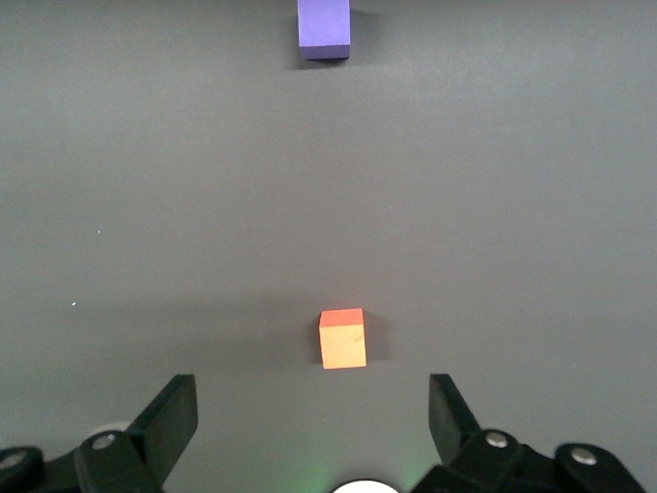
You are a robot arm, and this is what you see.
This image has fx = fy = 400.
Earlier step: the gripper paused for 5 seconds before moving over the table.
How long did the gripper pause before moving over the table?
The gripper paused for 5 seconds.
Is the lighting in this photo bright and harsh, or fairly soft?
The lighting is fairly soft, with faint shadows around the blocks.
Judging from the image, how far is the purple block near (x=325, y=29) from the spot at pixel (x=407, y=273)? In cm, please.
34.0 cm
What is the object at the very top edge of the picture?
It is a purple block, partly cut off by the top edge of the picture.
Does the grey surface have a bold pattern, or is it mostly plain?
It is mostly plain, with just a couple of tiny white specks on the left side.
